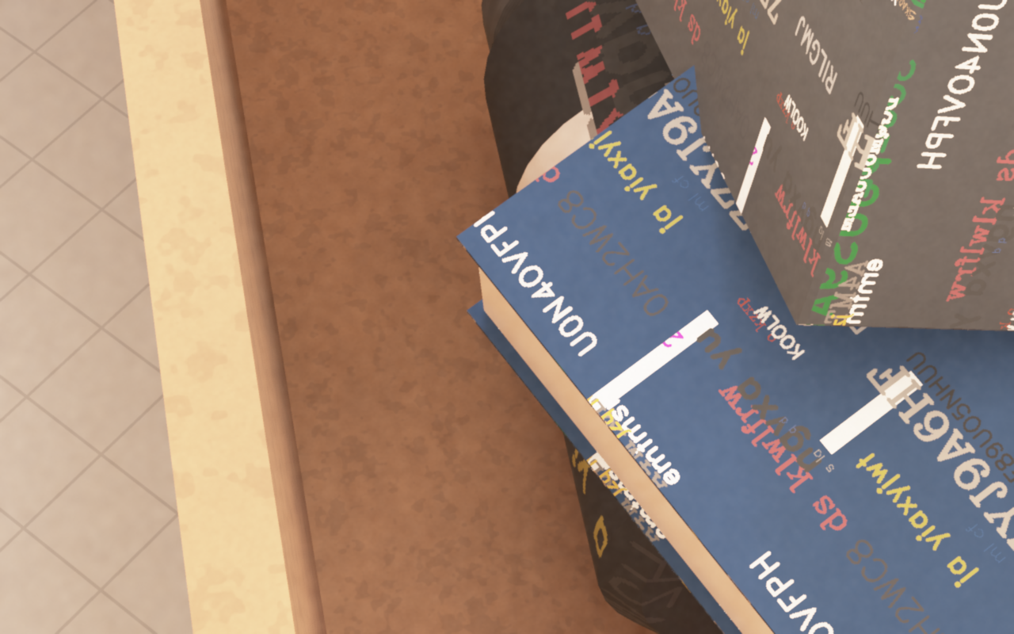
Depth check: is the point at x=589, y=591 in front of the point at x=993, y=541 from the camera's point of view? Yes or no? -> no
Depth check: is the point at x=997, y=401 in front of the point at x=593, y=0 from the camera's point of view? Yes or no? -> yes
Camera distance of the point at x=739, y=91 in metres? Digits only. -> 0.311
